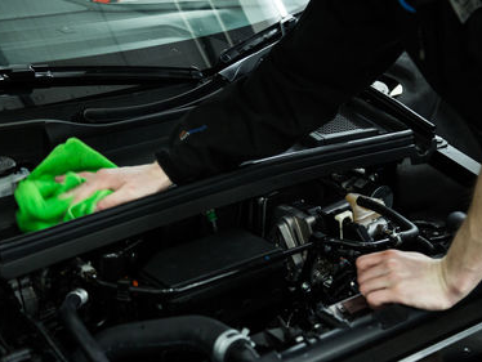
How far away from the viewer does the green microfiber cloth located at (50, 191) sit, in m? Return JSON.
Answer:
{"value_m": 1.99}
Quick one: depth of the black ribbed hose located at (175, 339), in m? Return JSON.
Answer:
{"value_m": 1.77}
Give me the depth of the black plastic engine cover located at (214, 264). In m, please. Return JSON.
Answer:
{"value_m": 1.95}
